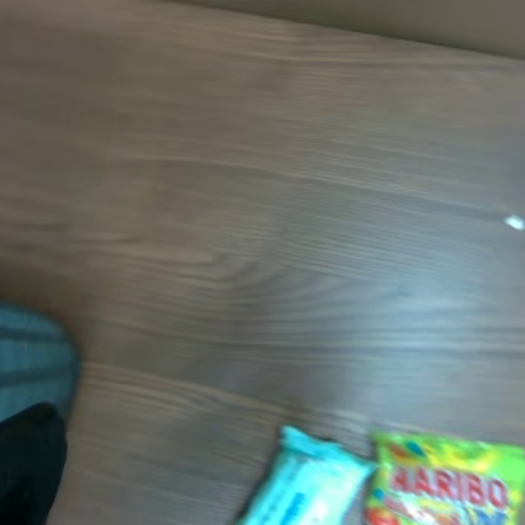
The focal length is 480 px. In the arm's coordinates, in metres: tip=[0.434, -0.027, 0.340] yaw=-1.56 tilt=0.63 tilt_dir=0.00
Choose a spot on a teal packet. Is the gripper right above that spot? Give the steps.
Teal packet: at (306, 495)
Going straight down, the gripper lands at: (301, 364)
Gap right in the image ≈ 0.006 m
Gap up in the image ≈ -0.105 m
Image right, in the arm's axes = (cos(yaw), sin(yaw)) = (cos(-1.56), sin(-1.56)) = (0.011, -1.000)
Image up, in the arm's axes = (-sin(yaw), cos(yaw)) = (1.000, 0.011)
Move = gap right · image right + gap up · image up = 0.006 · (0.011, -1.000) + (-0.105) · (1.000, 0.011) = (-0.105, -0.007) m
Goal = tip + move = (0.434, -0.027) + (-0.105, -0.007) = (0.329, -0.034) m
Length of the move = √((-0.105)² + (-0.007)²) = 0.105 m
Lined up (within 0.02 m)? 0.105 ≥ 0.02, so no
